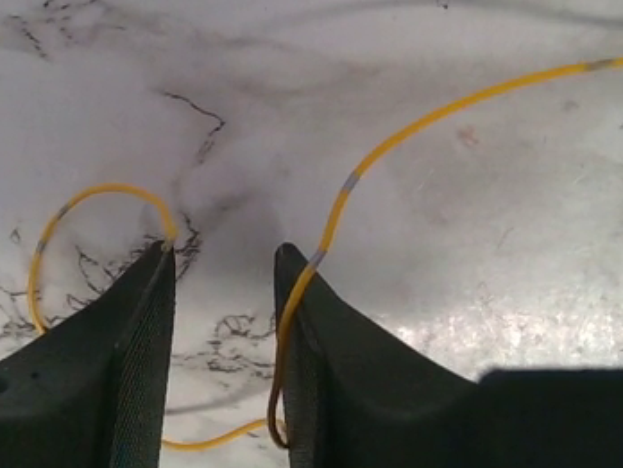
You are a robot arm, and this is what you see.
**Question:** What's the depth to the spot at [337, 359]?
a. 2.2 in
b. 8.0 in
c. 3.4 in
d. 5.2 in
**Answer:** c. 3.4 in

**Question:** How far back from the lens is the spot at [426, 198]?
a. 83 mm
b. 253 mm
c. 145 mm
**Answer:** c. 145 mm

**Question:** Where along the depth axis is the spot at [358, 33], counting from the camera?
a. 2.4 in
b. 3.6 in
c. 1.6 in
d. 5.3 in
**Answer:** d. 5.3 in

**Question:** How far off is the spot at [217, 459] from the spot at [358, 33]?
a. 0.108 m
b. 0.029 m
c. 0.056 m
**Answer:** a. 0.108 m

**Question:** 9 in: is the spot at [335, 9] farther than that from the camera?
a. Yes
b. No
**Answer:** b. No

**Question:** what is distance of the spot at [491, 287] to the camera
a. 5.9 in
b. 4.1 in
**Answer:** a. 5.9 in

